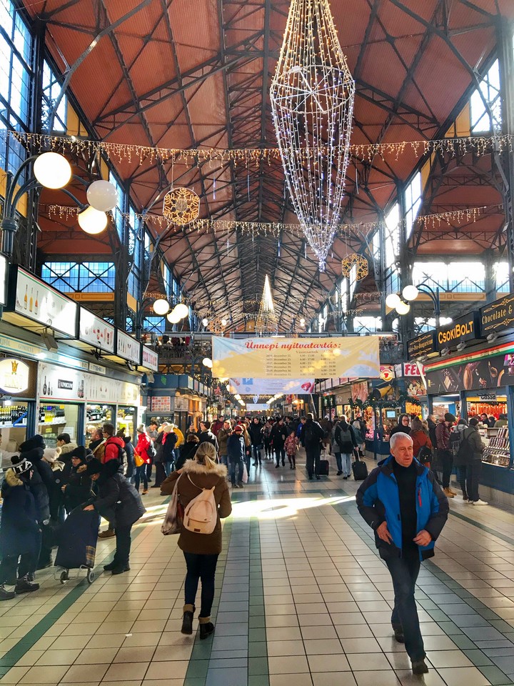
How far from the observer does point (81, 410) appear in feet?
38.3

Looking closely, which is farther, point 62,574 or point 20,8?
point 20,8

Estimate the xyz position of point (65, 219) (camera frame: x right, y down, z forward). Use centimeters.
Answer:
(-709, -456, 1852)

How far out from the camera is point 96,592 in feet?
16.6

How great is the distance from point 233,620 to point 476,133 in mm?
15739

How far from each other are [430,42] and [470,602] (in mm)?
14382

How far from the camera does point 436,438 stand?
10484mm

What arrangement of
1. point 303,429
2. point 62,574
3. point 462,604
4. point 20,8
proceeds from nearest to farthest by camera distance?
1. point 462,604
2. point 62,574
3. point 20,8
4. point 303,429

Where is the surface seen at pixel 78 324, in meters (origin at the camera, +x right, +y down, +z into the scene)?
(-3.36, -0.36, 9.45)

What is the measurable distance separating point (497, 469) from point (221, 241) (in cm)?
2207

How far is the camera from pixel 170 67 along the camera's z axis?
14320 millimetres

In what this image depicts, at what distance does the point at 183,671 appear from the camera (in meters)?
3.41

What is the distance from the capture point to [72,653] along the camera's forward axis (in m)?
3.72

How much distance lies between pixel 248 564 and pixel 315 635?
6.86ft

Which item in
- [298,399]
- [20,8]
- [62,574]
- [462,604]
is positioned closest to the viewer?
[462,604]

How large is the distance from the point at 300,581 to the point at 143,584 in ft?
5.45

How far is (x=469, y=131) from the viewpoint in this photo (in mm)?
15688

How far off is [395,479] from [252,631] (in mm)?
1762

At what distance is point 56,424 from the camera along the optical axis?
1003 centimetres

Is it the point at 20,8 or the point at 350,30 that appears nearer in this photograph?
the point at 20,8

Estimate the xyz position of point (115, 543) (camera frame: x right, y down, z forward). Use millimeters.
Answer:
(-2023, 2858, 7141)

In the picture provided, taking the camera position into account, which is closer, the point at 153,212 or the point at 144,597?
the point at 144,597

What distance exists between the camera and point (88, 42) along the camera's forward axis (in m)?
12.3
